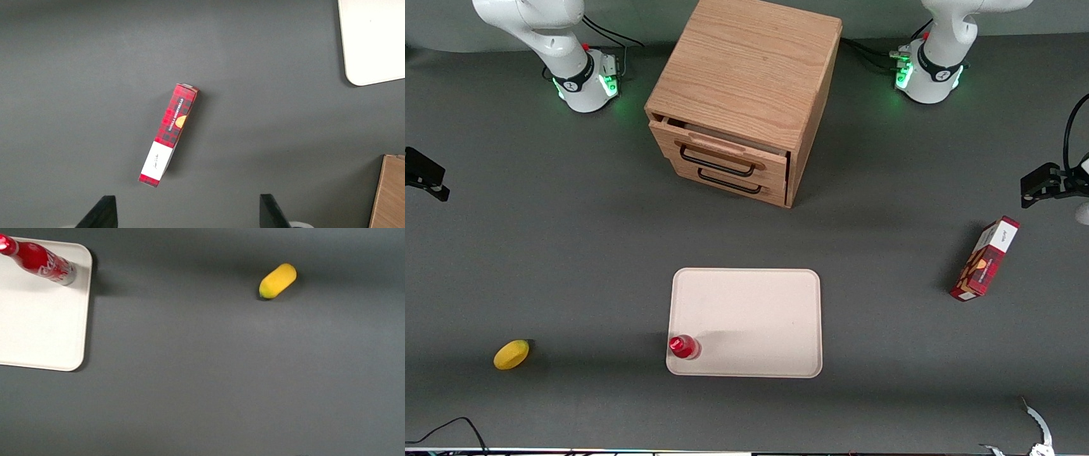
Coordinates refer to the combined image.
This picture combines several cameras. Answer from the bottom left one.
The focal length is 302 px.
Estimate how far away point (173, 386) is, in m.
0.644
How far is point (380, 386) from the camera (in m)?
0.652
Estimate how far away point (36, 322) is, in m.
0.634
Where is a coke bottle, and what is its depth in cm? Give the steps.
Pixel: (36, 257)
Edges: (27, 271), (40, 244)
Span in pixels = √((40 − 27)² + (271 − 244)²) = 30 px
Actual span ≈ 5.1 cm
Depth = focal length × actual span / span in pixels = 302 × 5.1 / 30 = 51.3 cm
